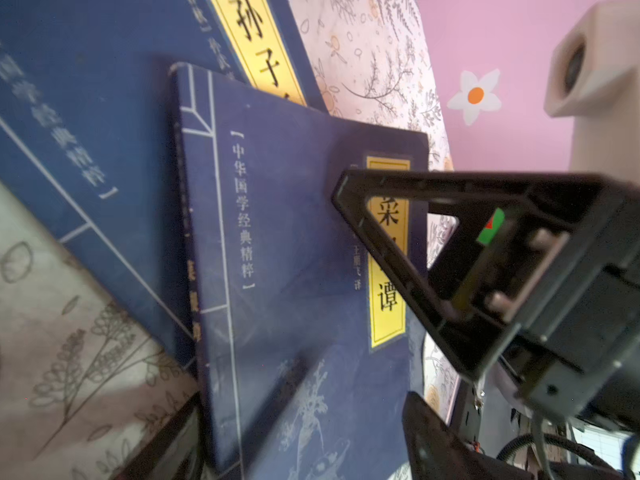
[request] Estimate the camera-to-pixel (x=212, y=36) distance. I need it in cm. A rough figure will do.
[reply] 10 centimeters.
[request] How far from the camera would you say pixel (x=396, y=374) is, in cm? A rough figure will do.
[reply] 15 centimeters.
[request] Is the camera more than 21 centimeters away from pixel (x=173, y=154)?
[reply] No.
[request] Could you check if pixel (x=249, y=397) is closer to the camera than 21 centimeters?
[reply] Yes.
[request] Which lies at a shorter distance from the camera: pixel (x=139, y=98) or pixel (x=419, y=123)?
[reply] Pixel (x=139, y=98).
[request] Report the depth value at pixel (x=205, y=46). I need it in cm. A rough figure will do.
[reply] 10 centimeters.
